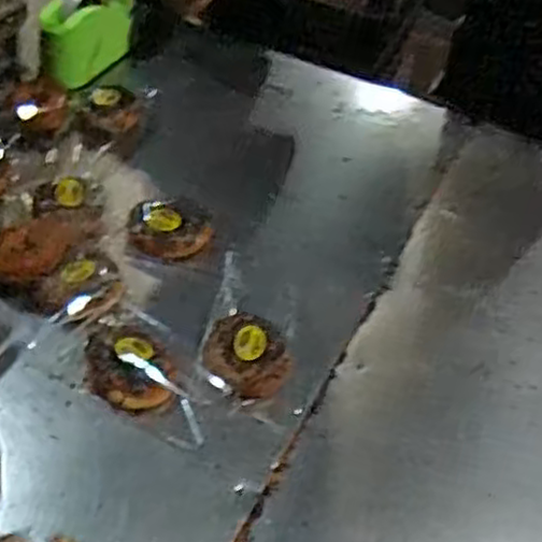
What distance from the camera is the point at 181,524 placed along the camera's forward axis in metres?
0.699

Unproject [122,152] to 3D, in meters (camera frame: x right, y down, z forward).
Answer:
(-0.212, -0.168, 1.072)

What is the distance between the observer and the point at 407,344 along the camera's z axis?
2.965 feet

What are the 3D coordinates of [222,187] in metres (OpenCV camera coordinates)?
(-0.069, -0.115, 1.053)

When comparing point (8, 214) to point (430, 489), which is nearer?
point (430, 489)

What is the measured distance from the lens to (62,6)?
3.812 ft

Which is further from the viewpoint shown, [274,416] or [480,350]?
[480,350]

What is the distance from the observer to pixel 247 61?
1.269m

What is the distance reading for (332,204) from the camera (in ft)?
3.493

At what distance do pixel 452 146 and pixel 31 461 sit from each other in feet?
2.667

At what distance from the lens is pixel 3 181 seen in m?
0.988

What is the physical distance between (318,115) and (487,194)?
283 millimetres

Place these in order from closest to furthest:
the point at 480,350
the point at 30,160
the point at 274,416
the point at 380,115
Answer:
the point at 274,416 < the point at 480,350 < the point at 30,160 < the point at 380,115

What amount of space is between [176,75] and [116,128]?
171 mm

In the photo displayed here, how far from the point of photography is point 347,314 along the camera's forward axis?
92.3 cm

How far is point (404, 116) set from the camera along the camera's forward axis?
1271 mm

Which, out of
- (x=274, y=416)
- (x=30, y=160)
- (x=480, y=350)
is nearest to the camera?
(x=274, y=416)

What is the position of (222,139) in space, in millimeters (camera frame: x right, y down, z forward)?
(-74, -194, 1132)

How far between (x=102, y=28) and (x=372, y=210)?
522 mm

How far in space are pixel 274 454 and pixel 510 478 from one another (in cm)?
23.8

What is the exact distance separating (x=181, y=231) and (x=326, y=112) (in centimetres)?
40.4

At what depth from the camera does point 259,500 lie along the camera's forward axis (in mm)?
731
